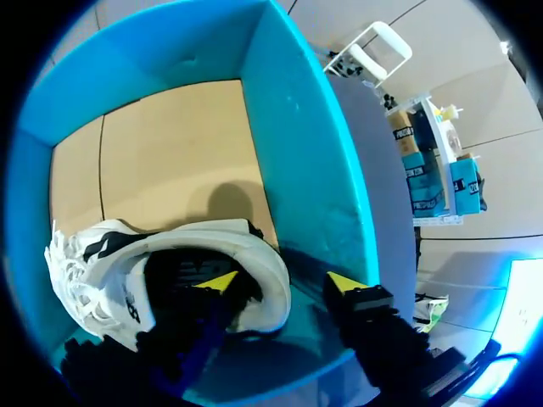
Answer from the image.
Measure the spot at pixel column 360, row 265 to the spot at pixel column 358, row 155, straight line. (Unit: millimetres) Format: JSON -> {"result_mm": 238}
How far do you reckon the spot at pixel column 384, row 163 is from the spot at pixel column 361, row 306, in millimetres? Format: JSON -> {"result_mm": 318}
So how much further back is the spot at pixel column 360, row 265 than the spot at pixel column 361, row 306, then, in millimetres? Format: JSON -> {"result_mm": 27}
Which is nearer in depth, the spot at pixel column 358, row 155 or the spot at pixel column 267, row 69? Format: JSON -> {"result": "spot at pixel column 267, row 69"}
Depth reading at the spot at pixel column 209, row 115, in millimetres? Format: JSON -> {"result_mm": 186}
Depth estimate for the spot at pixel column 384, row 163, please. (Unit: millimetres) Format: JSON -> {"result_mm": 304}
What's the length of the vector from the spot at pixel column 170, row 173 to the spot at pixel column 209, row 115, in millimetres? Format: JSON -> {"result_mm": 85}
